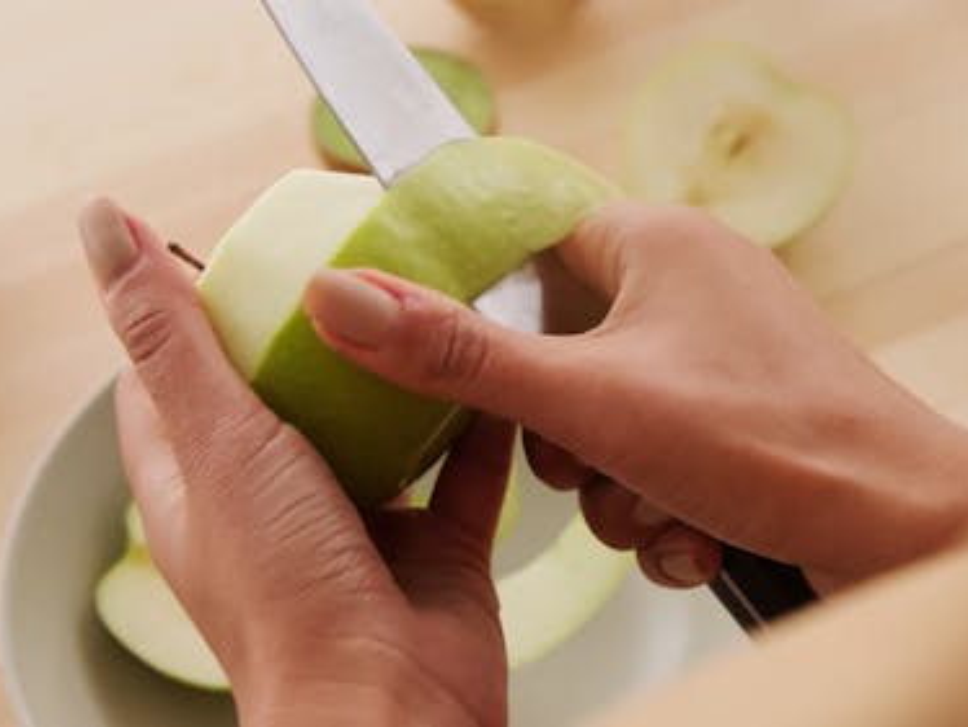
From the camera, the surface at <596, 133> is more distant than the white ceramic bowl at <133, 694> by 117 mm.
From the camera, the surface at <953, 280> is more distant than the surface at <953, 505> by 177 mm.
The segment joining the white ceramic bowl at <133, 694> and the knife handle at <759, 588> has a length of 154 mm.
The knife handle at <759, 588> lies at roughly 480 mm from the camera.
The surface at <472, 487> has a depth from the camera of 514 mm.
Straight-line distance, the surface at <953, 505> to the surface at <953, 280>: 187 mm.
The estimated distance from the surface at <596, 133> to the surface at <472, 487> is 179 mm.
